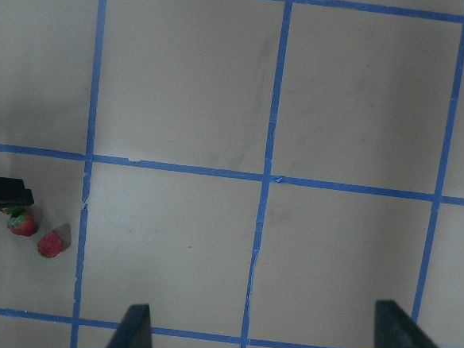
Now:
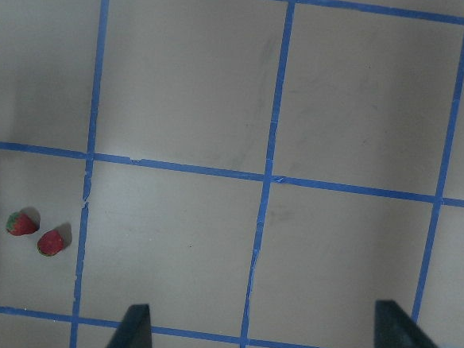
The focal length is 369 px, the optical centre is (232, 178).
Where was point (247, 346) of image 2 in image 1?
[248, 346]
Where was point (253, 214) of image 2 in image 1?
[253, 214]
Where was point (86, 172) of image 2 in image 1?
[85, 174]
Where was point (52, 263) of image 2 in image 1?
[52, 265]
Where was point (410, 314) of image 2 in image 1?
[410, 313]
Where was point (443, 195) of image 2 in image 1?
[442, 194]
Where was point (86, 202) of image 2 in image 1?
[85, 203]
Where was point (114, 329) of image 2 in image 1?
[113, 330]
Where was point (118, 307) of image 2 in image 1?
[118, 309]
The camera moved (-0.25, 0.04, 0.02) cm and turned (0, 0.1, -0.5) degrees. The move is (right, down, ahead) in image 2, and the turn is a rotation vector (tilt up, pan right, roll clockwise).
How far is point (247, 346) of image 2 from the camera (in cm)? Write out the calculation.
In image 1: (248, 346)
Lens distortion: small
With the camera's turn undone = (248, 346) rotated by (0, -0.1, 0.5) degrees = (246, 346)
Disparity in x = 246 - 247 = -1 px, too small to triangulate
Estimated depth ≈ 53.3 cm
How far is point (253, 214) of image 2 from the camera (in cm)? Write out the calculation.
In image 1: (253, 214)
Lens distortion: small
With the camera's turn undone = (253, 214) rotated by (0, -0.1, 0.5) degrees = (252, 214)
Disparity in x = 252 - 253 = -1 px, too small to triangulate
Estimated depth ≈ 51.1 cm
